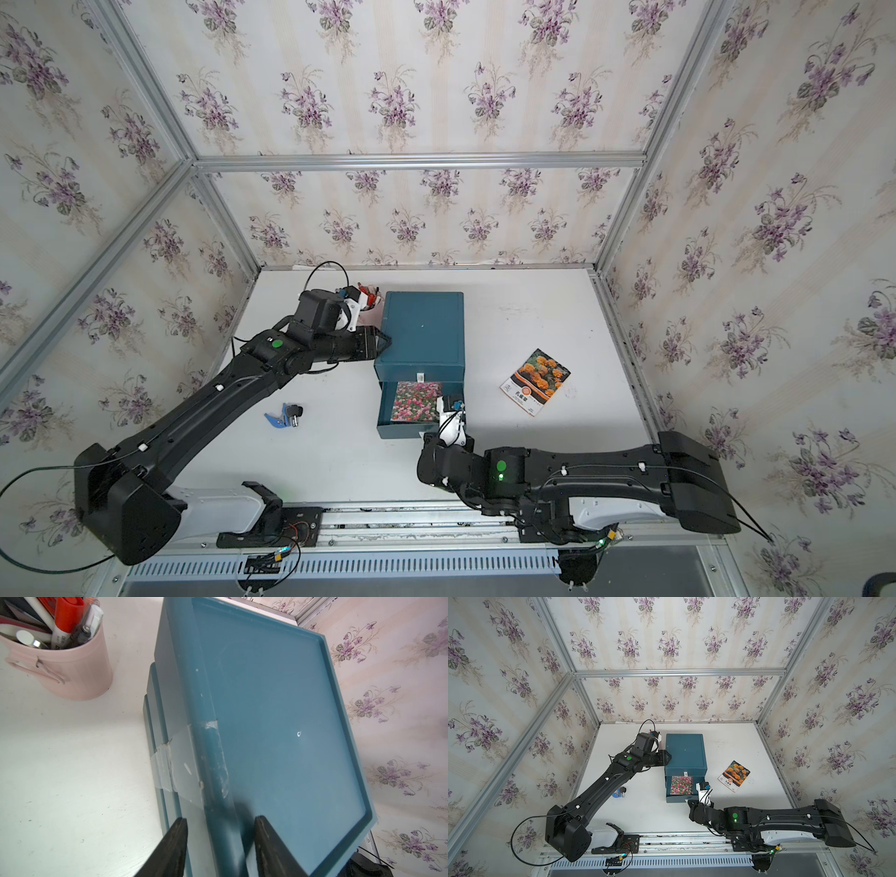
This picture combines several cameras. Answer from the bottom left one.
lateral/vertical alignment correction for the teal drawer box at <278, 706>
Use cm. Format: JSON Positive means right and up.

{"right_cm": 5.0, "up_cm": 4.7}

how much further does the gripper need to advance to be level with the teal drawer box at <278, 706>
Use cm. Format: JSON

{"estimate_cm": 7.0}

